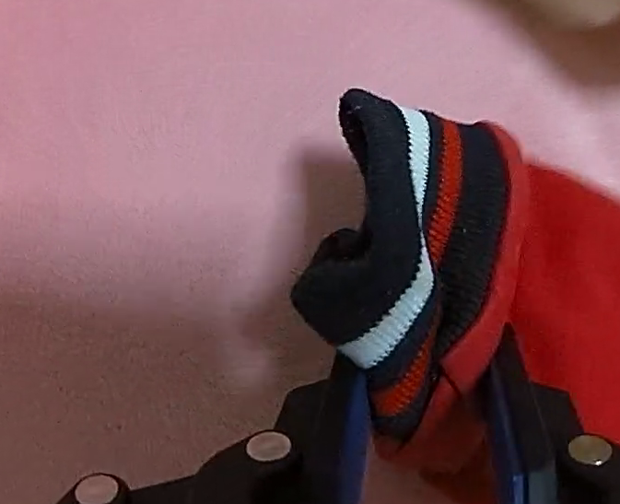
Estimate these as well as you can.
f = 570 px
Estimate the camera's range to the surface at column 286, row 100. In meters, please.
0.151 m
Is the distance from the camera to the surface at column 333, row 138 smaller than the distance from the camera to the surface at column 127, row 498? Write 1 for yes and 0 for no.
0
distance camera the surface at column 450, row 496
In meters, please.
0.130 m
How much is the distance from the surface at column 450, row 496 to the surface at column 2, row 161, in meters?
0.153 m
